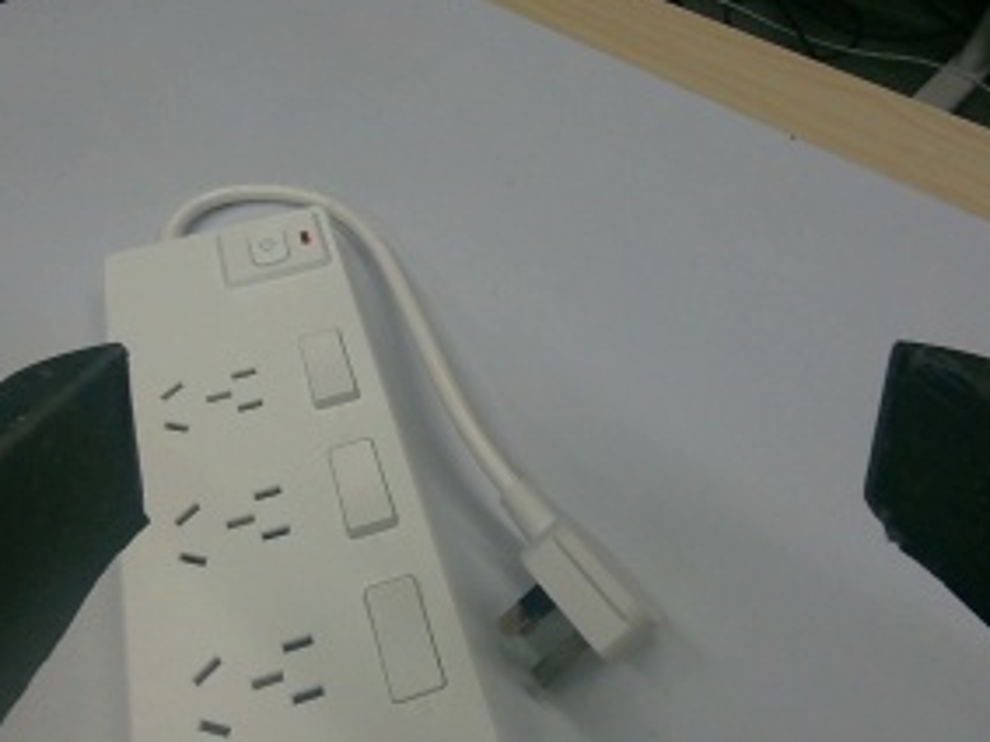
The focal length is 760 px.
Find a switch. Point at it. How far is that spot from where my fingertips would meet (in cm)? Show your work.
Where the fingertips would meet: at (489, 365), depth ≈ 11.2 cm
Switch: at (397, 607), depth ≈ 19.7 cm
Forward = object depth - fingertip depth = 19.7 - 11.2 = 8.5 cm
Right of the fingertips ≈ -1.7 cm
Down from the fingertips ≈ 6.8 cm
Straight-line distance = √(forward² + right² + down²) = √(8.5² + (-1.7)² + 6.8²) = 11.0 cm
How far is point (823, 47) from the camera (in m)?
1.519
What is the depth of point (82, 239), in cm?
32.0
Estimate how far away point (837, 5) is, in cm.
161.7
